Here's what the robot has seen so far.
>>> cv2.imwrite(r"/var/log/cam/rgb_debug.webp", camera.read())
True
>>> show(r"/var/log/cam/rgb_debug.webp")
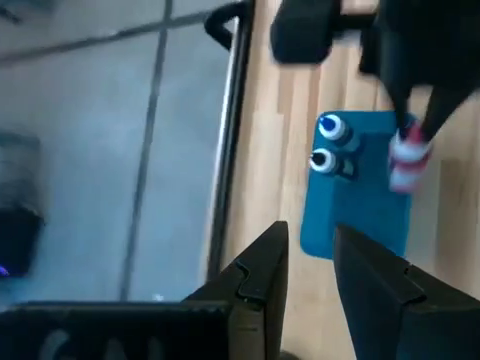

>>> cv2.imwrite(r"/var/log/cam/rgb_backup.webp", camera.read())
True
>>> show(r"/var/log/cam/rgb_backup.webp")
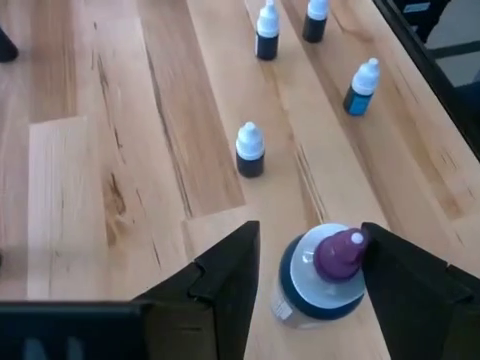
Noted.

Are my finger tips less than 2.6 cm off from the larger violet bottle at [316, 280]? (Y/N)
Y

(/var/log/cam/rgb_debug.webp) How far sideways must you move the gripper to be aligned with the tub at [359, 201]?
Estimate: 8.7 cm to the right.

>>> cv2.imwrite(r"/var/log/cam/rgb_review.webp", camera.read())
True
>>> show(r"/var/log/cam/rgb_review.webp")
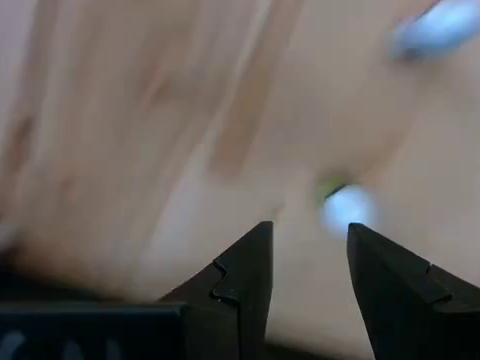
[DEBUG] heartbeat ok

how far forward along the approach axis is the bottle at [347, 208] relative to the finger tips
Looks like 7.4 cm.

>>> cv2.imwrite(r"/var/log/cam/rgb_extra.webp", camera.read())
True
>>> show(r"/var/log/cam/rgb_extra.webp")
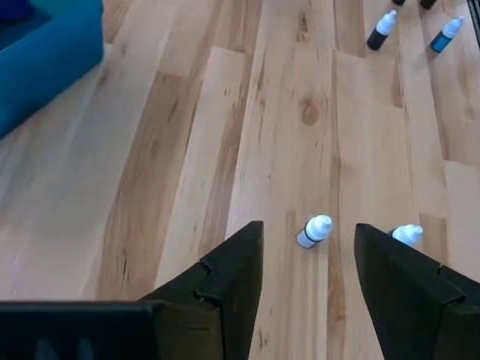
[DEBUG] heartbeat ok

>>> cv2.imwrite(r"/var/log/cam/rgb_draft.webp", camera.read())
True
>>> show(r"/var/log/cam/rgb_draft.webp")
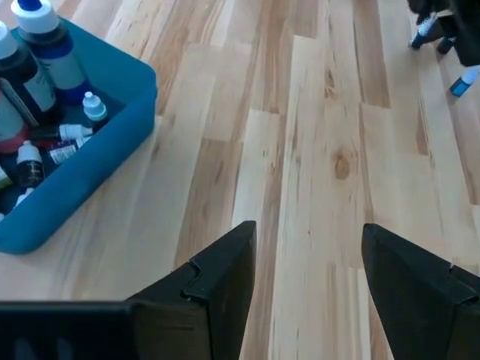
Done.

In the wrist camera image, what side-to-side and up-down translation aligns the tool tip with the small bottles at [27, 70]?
Jog 22.1 cm to the left and 5.3 cm up.

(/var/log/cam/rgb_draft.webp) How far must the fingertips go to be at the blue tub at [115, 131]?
Around 22.9 cm, I'd say.

